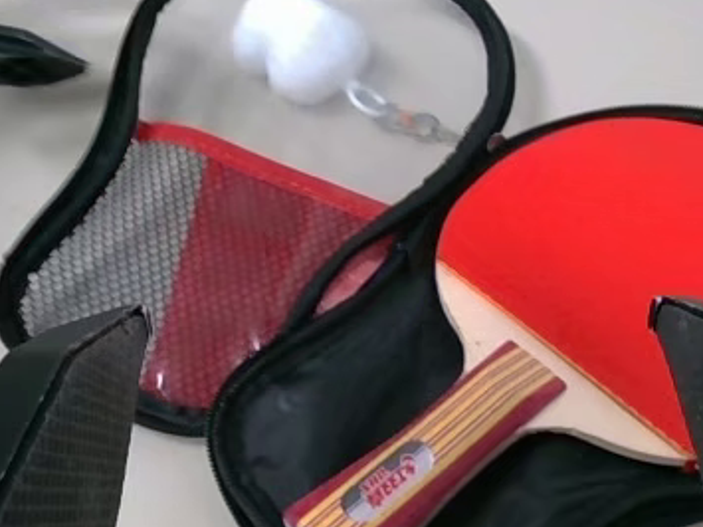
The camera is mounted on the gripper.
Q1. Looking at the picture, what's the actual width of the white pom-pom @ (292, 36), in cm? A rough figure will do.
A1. 6 centimetres

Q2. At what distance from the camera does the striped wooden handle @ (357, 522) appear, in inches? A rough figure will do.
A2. 9 inches

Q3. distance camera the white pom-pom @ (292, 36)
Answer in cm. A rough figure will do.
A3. 36 centimetres

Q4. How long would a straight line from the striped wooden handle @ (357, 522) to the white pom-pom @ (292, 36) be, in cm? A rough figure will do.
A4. 22 centimetres

